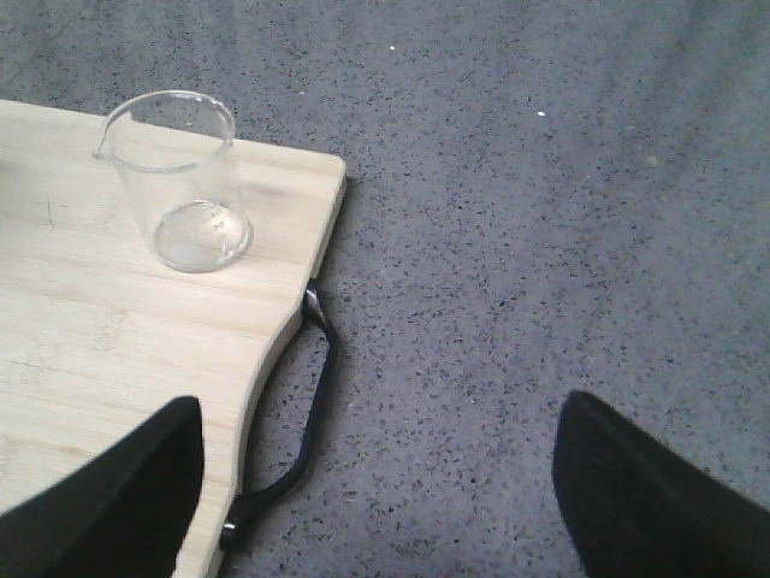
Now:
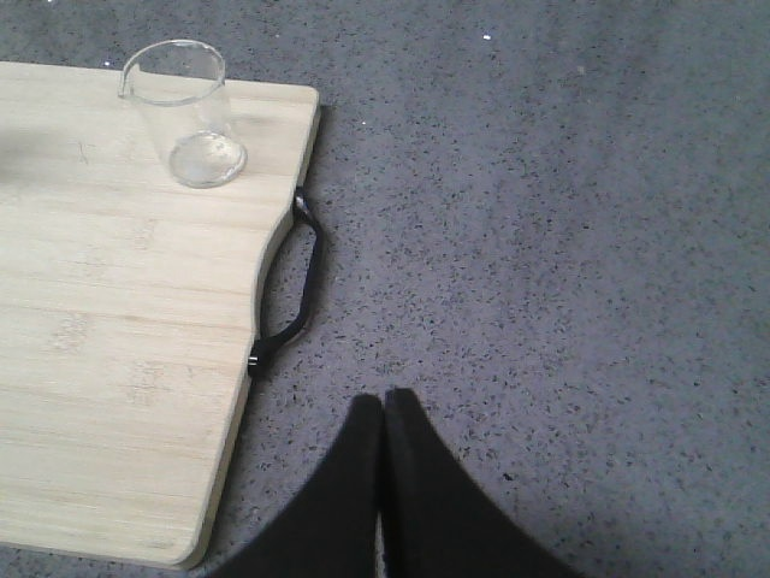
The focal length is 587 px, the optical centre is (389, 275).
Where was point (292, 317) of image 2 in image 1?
[289, 458]
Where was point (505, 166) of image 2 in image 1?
[566, 271]
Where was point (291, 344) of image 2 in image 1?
[283, 501]
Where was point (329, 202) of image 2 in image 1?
[347, 299]
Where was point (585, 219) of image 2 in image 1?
[668, 350]
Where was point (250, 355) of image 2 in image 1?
[226, 522]
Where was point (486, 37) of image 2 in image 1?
[541, 114]
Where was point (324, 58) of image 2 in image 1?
[354, 122]
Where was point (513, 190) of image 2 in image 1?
[576, 303]
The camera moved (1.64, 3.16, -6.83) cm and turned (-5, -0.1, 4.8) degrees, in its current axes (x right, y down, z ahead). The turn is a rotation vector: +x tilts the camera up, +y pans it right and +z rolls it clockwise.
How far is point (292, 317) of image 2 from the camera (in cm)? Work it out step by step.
In image 1: (289, 458)
Lens distortion: small
With the camera's turn undone = (289, 458) rotated by (5, 0.1, -4.8) degrees = (306, 411)
Disparity in y = 411 - 317 = 94 px
Pixels from centre = 411 - 275 = 136 px
Depth = (focal length × move down - pixels from centre × move ahead) / disparity = (587 × 3.16 - 136 × (-6.83)) / 94 = (1854.92 - (-928.88)) / 94 = 2783.8 / 94 = 29.6 cm
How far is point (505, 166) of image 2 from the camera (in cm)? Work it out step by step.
In image 1: (566, 271)
Lens distortion: small
With the camera's turn undone = (566, 271) rotated by (5, 0.1, -4.8) degrees = (565, 205)
Disparity in x = 565 - 505 = 60 px
Pixels from centre = 565 - 389 = 176 px
Depth = (focal length × move right - pixels from centre × move ahead) / disparity = (587 × 1.64 - 176 × (-6.83)) / 60 = (962.68 - (-1202.08)) / 60 = 2164.76 / 60 = 36.1 cm
